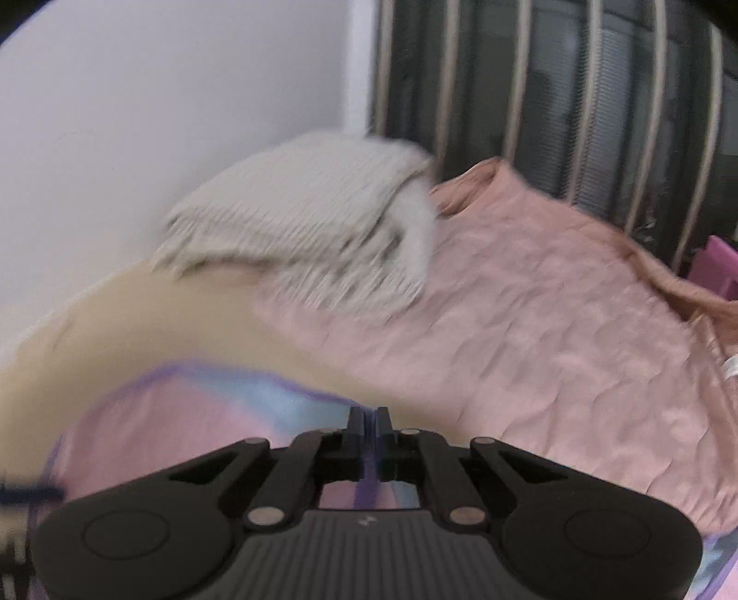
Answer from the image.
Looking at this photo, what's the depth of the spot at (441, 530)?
roughly 2.0 inches
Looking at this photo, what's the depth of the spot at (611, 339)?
roughly 11.5 inches
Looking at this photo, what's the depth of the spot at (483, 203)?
roughly 21.8 inches
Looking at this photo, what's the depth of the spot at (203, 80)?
roughly 14.0 inches
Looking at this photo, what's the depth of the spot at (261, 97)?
roughly 18.5 inches
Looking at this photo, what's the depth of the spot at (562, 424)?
roughly 8.1 inches
